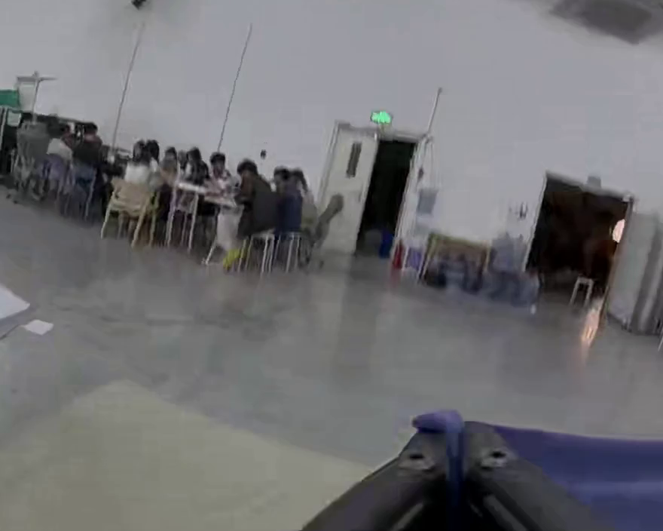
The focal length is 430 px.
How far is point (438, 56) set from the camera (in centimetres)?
618.0

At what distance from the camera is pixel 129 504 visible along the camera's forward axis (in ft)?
2.76

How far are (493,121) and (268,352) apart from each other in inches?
205.38

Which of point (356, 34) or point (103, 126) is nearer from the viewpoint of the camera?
point (356, 34)

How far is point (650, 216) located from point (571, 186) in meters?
1.43

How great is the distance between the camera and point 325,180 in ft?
22.76

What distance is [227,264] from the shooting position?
4725 millimetres

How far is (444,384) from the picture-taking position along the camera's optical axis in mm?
2995

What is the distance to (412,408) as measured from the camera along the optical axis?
2.59 meters

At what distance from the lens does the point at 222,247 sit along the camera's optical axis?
4745 millimetres

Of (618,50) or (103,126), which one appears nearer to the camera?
(618,50)

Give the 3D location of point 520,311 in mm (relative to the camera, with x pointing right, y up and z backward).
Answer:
(2590, -673, -5501)

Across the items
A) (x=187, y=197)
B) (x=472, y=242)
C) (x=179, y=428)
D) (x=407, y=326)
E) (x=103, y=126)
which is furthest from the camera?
(x=103, y=126)

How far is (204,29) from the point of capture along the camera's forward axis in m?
6.93

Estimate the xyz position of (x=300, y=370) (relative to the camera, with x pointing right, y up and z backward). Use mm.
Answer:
(-222, -701, -2861)

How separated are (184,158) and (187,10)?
3.16 m

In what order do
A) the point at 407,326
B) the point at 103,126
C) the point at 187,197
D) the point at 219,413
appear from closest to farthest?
the point at 219,413, the point at 407,326, the point at 187,197, the point at 103,126

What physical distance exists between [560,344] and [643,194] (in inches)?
143.48

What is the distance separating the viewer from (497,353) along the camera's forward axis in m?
3.78

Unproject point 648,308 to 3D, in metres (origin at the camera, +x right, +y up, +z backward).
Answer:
(4.601, -0.722, -5.095)

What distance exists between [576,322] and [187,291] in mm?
5045

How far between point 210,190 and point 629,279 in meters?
6.08

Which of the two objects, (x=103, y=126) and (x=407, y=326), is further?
(x=103, y=126)
